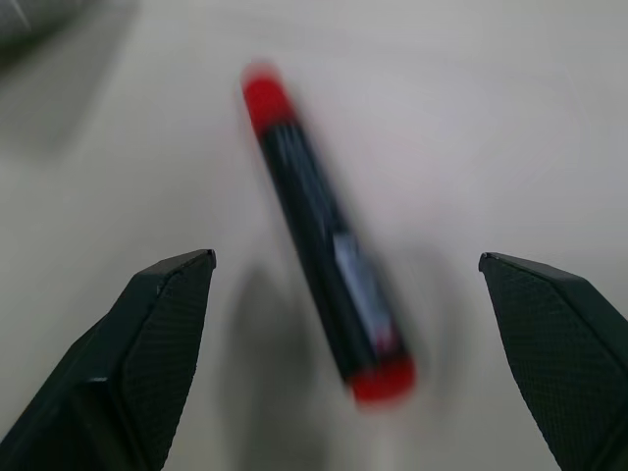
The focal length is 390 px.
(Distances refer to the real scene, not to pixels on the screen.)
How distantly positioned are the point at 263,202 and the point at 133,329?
3.18 inches

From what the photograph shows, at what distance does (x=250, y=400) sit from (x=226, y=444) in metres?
0.012

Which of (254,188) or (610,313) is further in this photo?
(254,188)

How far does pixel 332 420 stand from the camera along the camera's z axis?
0.108m

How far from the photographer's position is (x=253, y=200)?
0.449 feet

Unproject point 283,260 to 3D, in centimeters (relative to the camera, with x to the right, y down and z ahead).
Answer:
(-0.9, 0.8, 12.8)

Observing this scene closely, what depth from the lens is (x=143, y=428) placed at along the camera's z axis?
2.45 inches

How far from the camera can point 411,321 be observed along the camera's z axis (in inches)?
4.63

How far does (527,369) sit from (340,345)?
45mm

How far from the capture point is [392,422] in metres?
0.107

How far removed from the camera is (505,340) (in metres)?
0.088

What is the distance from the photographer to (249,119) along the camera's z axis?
153 mm

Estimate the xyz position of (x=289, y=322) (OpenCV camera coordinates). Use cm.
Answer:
(-0.6, 2.7, 12.1)

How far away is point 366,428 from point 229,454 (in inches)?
1.49

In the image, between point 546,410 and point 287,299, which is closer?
point 546,410

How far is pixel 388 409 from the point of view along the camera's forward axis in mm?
108

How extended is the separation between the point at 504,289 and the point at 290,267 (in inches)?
2.53

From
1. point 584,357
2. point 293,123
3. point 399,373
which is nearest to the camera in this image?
point 584,357

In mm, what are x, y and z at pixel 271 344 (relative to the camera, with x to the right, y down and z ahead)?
(-11, 33, 117)

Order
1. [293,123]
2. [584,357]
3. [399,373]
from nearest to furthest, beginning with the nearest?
[584,357]
[399,373]
[293,123]

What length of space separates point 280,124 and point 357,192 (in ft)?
0.126

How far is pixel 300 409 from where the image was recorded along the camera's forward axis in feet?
0.359
